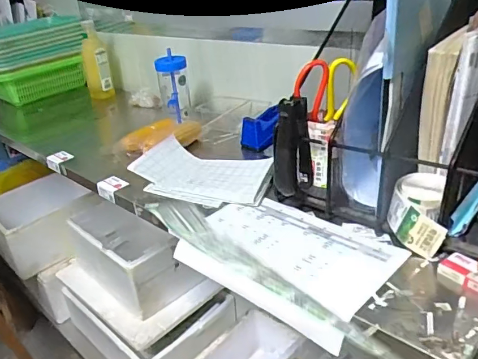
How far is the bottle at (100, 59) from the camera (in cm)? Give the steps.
Opposite edges: (87, 20), (103, 99)
True span ≈ 26.0 cm
Apparent span = sqrt((103 - 87)^2 + (99 - 20)^2) = 81 px
Focal length ≈ 440 px
Distance = focal length * true span / apparent span = 440 * 26.0 / 81 = 141.2 cm
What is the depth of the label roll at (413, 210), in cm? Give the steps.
Opposite edges: (425, 172), (425, 258)
True span ≈ 12.0 cm
Apparent span = 258 - 172 = 86 px
Distance = focal length * true span / apparent span = 440 * 12.0 / 86 = 61.4 cm
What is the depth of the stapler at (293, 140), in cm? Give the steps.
Opposite edges: (293, 96), (293, 196)
True span ≈ 15.7 cm
Apparent span = 196 - 96 = 100 px
Distance = focal length * true span / apparent span = 440 * 15.7 / 100 = 69.1 cm
